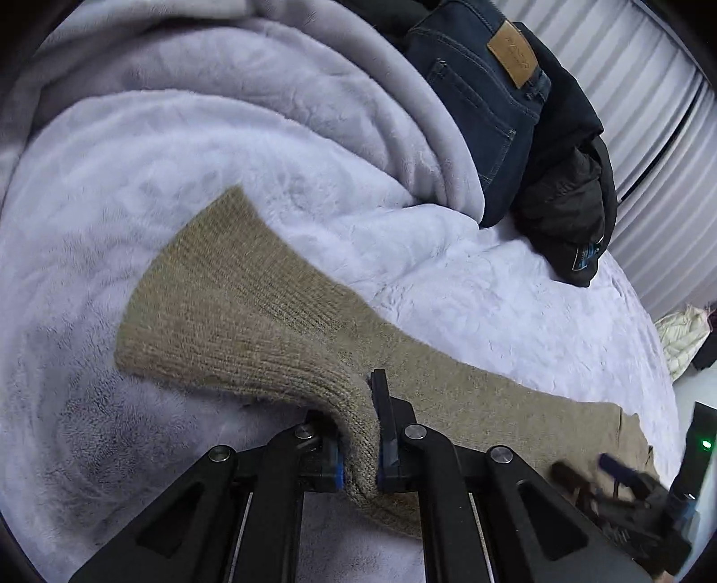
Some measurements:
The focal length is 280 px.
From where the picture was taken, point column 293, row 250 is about 5 in away.
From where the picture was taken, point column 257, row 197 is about 4 in away.
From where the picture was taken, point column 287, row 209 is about 5 in away.
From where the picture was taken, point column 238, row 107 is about 4 in away.
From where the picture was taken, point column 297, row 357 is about 4 in away.
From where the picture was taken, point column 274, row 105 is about 5 in away.
